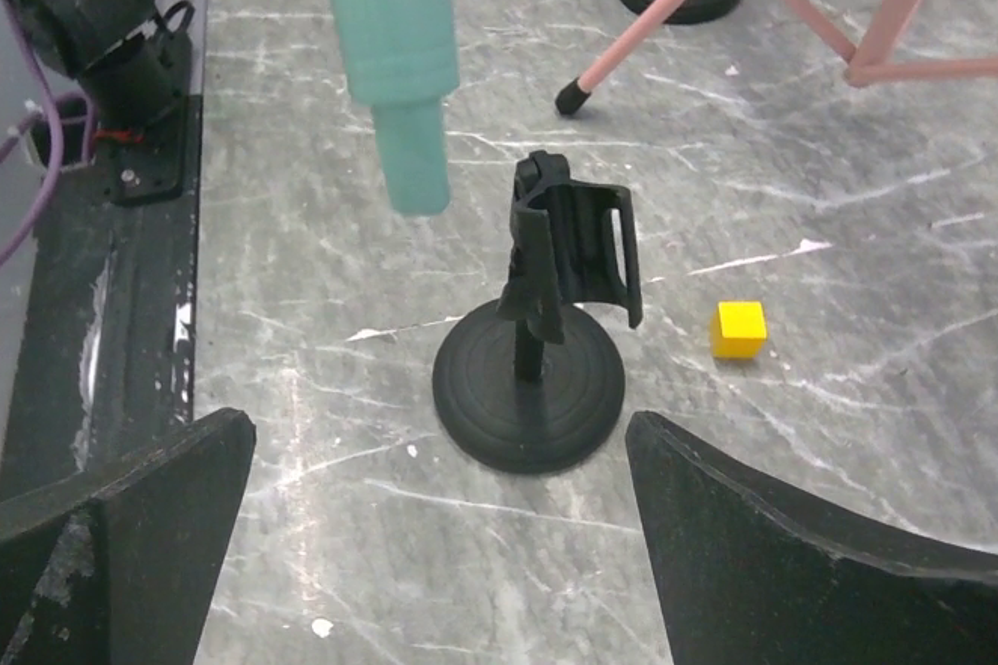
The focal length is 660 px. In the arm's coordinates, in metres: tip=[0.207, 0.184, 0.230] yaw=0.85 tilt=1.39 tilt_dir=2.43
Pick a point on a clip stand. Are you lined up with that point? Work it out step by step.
Clip stand: pixel (529, 370)
Going straight down, the gripper lands at: (479, 595)
Gap right in the picture ≈ 0.032 m
Gap up in the picture ≈ 0.117 m
Picture right, in the arm's axes = (cos(yaw), sin(yaw)) = (cos(0.85), sin(0.85)) = (0.660, 0.751)
Picture up, in the arm's axes = (-sin(yaw), cos(yaw)) = (-0.751, 0.660)
Move = gap right × picture right + gap up × picture up = 0.032 × (0.660, 0.751) + 0.117 × (-0.751, 0.660) = (-0.067, 0.101) m
Target = tip + move = (0.207, 0.184) + (-0.067, 0.101) = (0.140, 0.285) m
Distance to move = √((-0.067)² + 0.101²) = 0.121 m
Lined up (within 0.02 m)? 0.121 ≥ 0.02, so no
